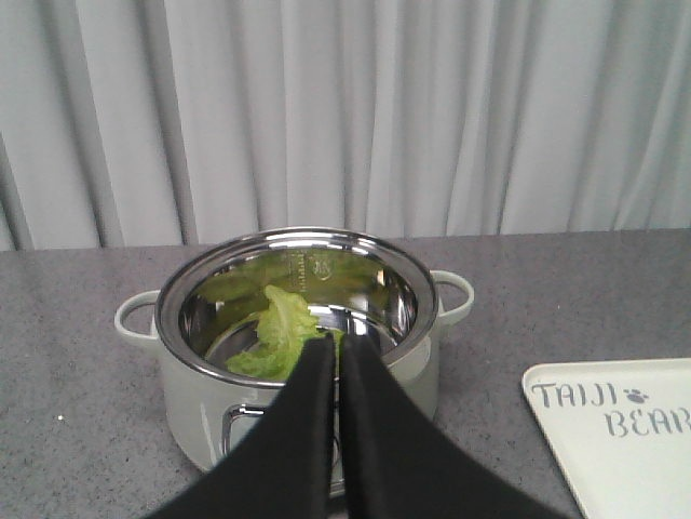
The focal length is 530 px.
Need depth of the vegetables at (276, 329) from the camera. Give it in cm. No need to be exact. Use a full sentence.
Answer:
The vegetables at (276, 329) lies at roughly 50 cm from the camera.
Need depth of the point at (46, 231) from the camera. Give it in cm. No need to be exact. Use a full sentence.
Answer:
The point at (46, 231) lies at roughly 81 cm from the camera.
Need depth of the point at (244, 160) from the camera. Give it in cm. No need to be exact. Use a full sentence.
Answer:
The point at (244, 160) lies at roughly 78 cm from the camera.
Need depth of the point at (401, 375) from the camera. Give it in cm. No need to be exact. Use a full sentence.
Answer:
The point at (401, 375) lies at roughly 38 cm from the camera.
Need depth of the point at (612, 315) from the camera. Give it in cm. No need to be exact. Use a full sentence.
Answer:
The point at (612, 315) lies at roughly 64 cm from the camera.
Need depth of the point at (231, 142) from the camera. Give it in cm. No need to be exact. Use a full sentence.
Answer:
The point at (231, 142) lies at roughly 76 cm from the camera.
